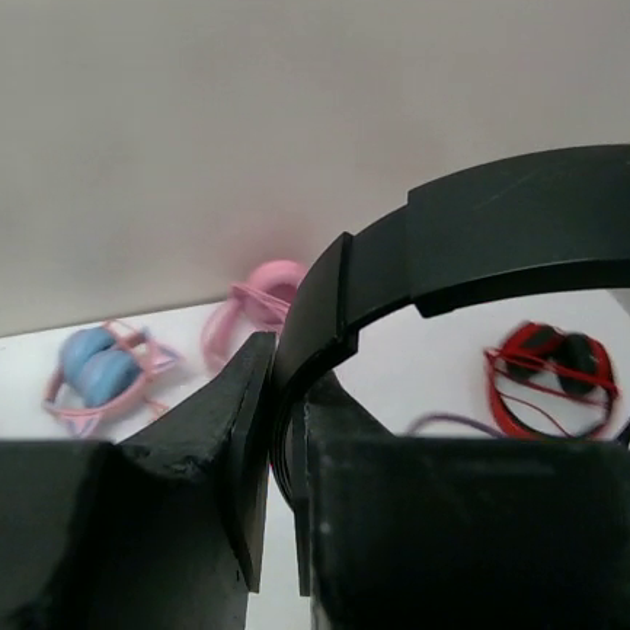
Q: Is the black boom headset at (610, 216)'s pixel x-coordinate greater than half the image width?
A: Yes
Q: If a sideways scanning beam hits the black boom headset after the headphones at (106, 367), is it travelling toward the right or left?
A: Right
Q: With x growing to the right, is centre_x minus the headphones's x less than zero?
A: No
